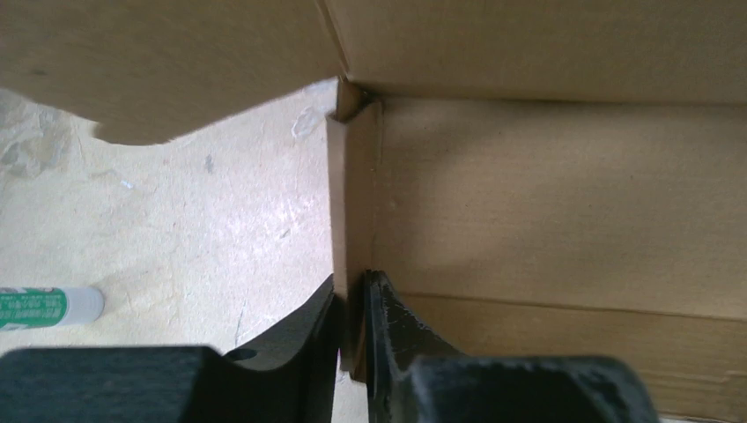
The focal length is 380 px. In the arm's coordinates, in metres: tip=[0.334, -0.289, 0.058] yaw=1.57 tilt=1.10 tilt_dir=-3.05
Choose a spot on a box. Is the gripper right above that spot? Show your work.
Box: pixel (537, 122)
Spot straight below the gripper: (359, 276)
Offset right in the picture ≈ 0.067 m
Offset up in the picture ≈ 0.050 m
Picture right, in the arm's axes = (cos(yaw), sin(yaw)) = (cos(1.57), sin(1.57)) = (0.001, 1.000)
Picture up, in the arm's axes = (-sin(yaw), cos(yaw)) = (-1.000, 0.001)
Move = offset right * picture right + offset up * picture up = 0.067 * (0.001, 1.000) + 0.050 * (-1.000, 0.001) = (-0.050, 0.067) m
New position = tip + move = (0.334, -0.289) + (-0.050, 0.067) = (0.284, -0.222) m
Length of the move = sqrt((-0.050)^2 + 0.067^2) = 0.084 m
Lined up (within 0.02 m)? 0.084 >= 0.02, so no
